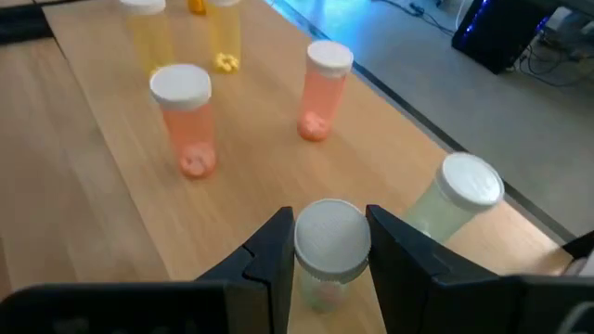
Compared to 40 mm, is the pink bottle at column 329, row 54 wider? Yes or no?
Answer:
No
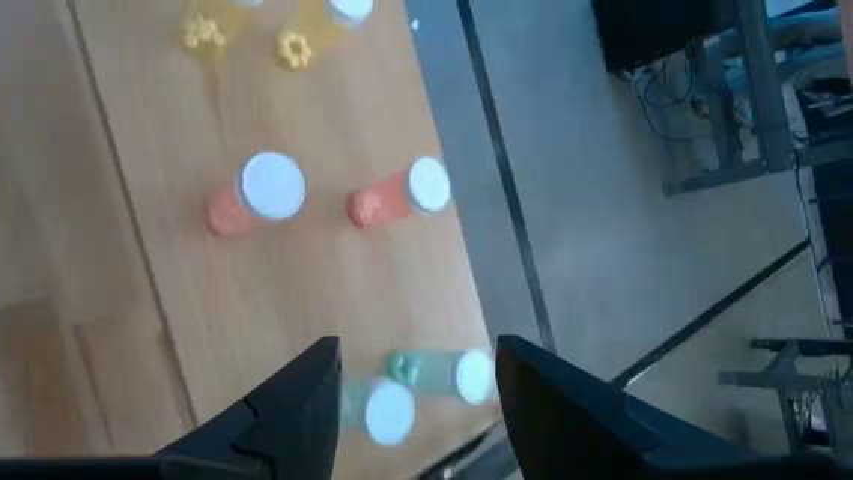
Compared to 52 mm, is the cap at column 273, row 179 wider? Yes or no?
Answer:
No
